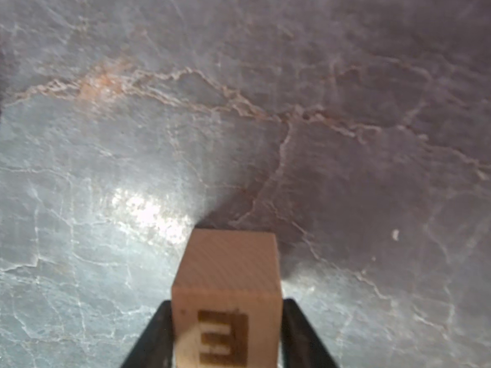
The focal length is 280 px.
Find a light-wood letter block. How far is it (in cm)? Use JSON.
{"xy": [227, 287], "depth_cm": 7.9}
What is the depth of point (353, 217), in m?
0.096
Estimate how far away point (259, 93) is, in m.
0.088
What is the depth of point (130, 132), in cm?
9.5
